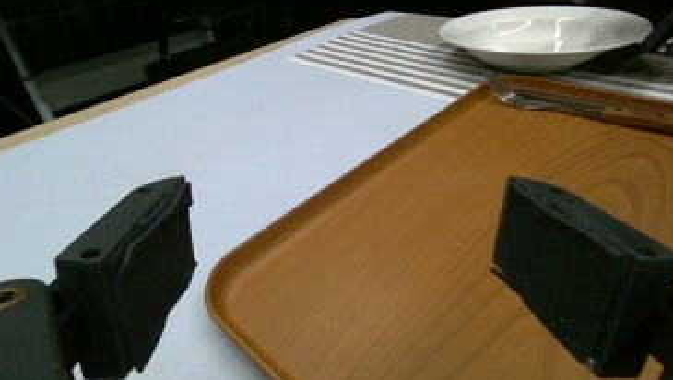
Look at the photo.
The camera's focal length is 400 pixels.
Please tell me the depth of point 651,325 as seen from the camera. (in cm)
7.0 cm
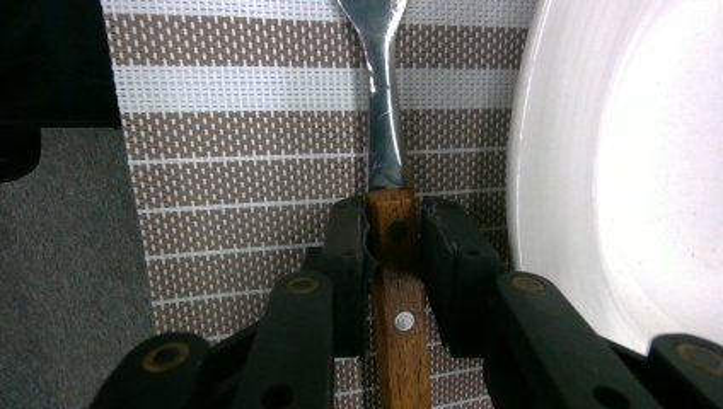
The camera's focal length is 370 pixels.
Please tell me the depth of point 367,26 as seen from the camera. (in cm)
9.3 cm
